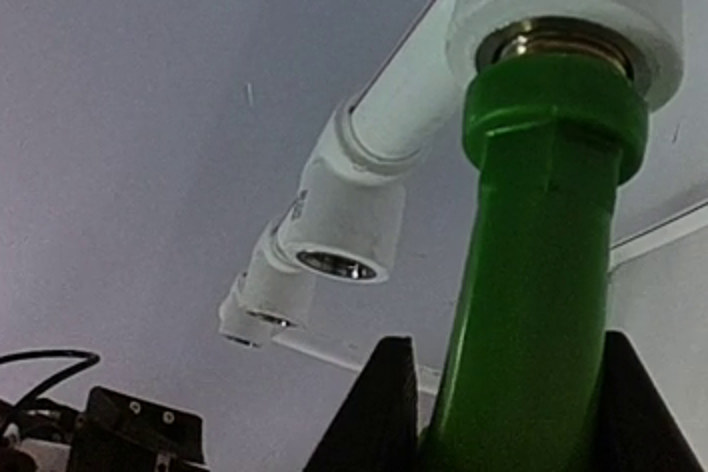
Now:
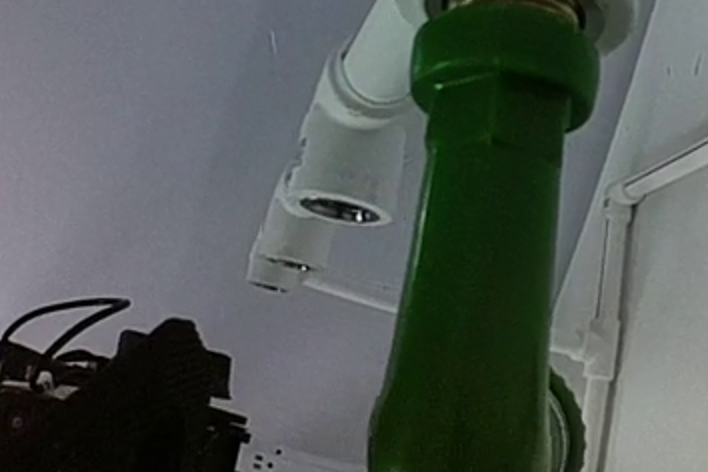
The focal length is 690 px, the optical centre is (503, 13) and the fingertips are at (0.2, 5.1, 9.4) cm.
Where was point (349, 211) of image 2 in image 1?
[345, 266]
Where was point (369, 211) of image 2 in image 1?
[366, 267]
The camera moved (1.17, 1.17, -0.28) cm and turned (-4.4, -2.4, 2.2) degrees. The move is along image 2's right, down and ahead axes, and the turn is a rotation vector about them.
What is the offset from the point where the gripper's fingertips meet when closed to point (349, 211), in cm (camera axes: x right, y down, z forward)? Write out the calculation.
In image 1: (345, 266)
Lens distortion: too large to triangulate
Depth by eye ≈ 23.4 cm
Right of the camera ≈ -5.5 cm
Down from the camera ≈ 7.0 cm
From the fingertips = (right, down, depth) − fingertips = (-5.5, 7.0, 23.4) − (0.2, 5.1, 9.4) = (-5.7, 1.9, 14.0) cm
Would closing now pinch that exact spot? no
